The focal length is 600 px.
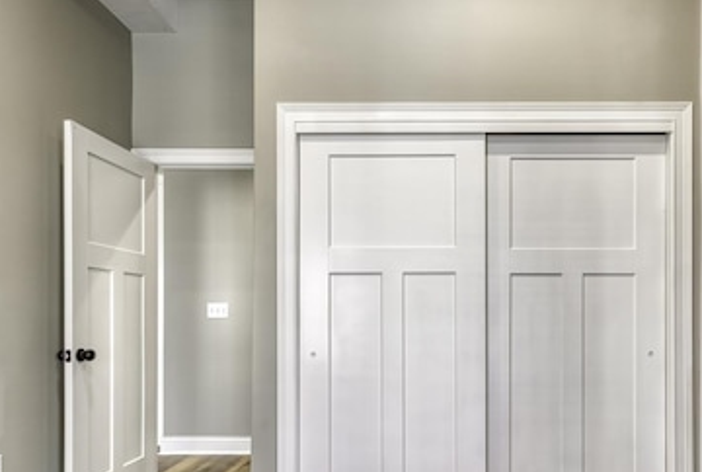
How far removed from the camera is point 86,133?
117 inches

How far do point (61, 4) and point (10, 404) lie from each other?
1826mm

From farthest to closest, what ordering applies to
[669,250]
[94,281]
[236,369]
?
[236,369] → [94,281] → [669,250]

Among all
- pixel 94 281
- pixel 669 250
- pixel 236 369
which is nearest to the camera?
pixel 669 250

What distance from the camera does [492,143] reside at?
8.82 feet

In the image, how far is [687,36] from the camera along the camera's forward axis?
2.56 metres

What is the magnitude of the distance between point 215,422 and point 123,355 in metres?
1.49

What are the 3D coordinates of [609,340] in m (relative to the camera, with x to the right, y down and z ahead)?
(1.14, 0.46, 2.50)

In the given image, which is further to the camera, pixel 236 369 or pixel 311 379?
pixel 236 369

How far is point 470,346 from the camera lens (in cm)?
256

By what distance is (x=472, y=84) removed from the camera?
2.66m

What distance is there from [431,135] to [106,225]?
163cm

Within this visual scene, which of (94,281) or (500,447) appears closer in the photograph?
(500,447)

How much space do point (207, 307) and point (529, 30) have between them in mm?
3006

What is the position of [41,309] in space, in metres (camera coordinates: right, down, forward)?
(-1.35, 0.34, 2.85)

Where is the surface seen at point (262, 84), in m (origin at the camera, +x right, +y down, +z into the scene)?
(-0.37, -0.64, 2.80)

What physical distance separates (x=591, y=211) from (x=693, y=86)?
26.8 inches

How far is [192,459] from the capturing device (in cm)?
425

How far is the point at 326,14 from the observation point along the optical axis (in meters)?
2.79

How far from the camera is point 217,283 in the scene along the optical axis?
4.60 m

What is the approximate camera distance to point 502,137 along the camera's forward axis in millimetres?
2675

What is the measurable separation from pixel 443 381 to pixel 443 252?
0.56 m

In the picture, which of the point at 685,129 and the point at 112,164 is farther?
the point at 112,164
